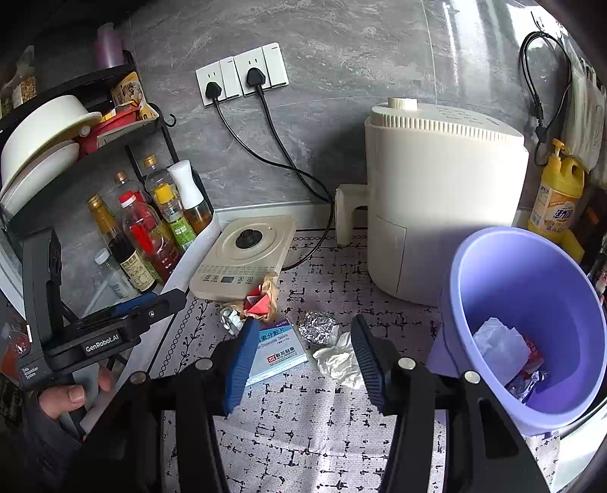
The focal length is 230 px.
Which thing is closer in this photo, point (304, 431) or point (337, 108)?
point (304, 431)

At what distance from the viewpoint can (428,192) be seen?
0.654 ft

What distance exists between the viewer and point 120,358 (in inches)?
10.27

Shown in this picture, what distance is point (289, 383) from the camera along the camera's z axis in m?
0.268

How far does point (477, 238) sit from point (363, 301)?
203 mm

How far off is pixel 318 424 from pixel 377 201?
26.9cm

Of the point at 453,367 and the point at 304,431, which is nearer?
the point at 453,367

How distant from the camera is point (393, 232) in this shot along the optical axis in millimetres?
254

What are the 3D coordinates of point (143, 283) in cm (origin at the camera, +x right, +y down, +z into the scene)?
(-35.4, 5.2, 42.7)

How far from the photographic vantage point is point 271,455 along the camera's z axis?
19.8cm

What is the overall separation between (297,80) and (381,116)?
0.233 metres

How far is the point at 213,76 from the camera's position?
1.034 ft

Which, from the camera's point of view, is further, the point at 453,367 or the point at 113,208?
the point at 113,208

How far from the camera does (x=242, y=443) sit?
0.694ft

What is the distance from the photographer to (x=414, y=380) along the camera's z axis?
0.066 meters

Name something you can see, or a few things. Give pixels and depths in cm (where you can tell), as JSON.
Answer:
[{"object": "purple bucket", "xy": [531, 303]}, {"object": "white tissue", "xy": [338, 360], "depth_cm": 25.8}, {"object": "yellow soap bottle", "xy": [556, 201]}, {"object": "foil ball", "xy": [317, 328], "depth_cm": 28.2}, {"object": "cream air fryer", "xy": [444, 197], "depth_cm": 19.3}, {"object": "dish rack", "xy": [95, 77]}]

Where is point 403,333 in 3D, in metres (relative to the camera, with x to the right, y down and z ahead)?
(0.138, 0.101, 0.290)

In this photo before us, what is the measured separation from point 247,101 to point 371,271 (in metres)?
0.378
